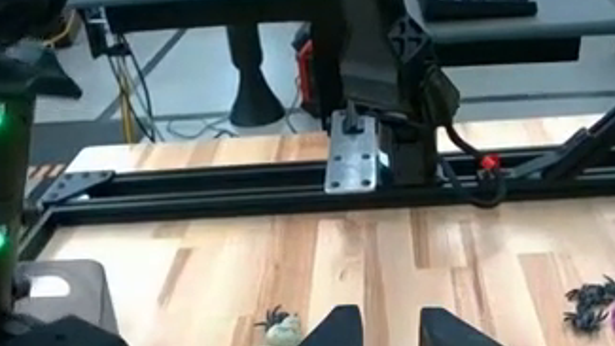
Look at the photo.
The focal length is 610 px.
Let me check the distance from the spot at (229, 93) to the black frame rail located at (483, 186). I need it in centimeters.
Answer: About 275.2 centimeters.
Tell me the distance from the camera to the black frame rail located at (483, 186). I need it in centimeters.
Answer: About 57.6 centimeters.
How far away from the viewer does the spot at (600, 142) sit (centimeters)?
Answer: About 54.7 centimeters.
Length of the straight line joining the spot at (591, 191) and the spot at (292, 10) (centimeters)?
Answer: About 48.8 centimeters.
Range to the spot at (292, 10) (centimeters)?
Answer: About 87.8 centimeters.
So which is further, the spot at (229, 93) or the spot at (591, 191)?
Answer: The spot at (229, 93).
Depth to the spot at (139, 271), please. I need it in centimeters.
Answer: About 55.6 centimeters.
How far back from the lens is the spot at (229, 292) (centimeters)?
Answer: About 51.6 centimeters.
